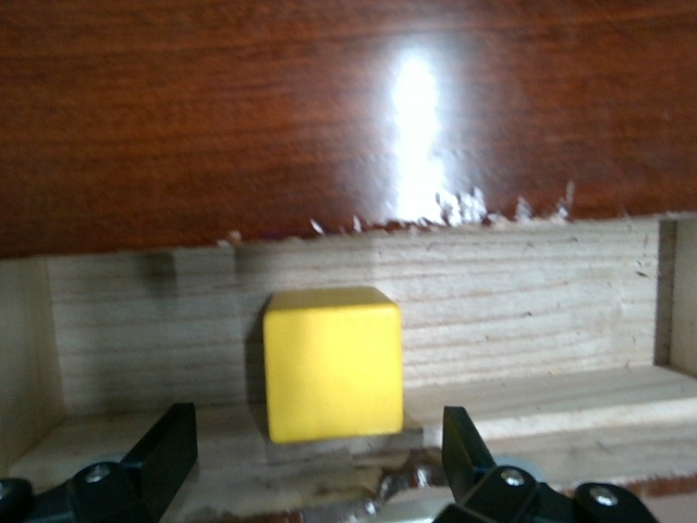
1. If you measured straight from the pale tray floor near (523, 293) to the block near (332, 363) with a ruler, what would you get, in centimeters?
around 11.6 centimeters
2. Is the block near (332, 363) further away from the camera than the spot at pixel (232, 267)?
nope
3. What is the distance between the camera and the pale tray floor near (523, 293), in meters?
around 0.216 meters
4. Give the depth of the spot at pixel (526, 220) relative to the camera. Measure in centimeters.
around 11.7 centimeters
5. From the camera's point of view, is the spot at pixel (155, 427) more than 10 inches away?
nope
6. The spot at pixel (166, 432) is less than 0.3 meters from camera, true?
yep
